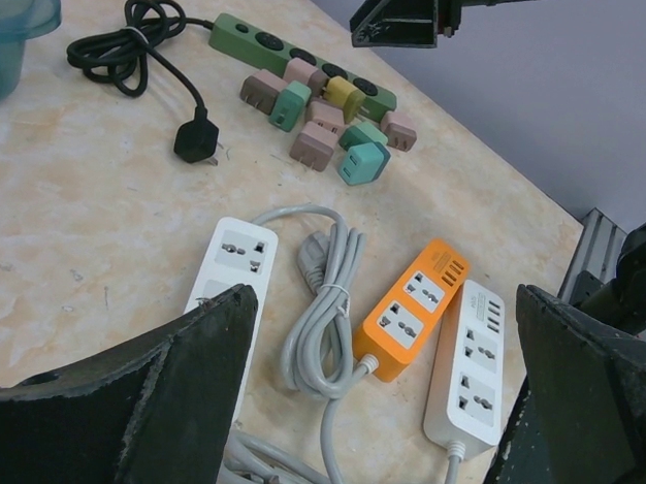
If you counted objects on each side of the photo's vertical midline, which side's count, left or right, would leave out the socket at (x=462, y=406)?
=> Left.
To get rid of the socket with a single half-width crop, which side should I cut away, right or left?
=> Right.
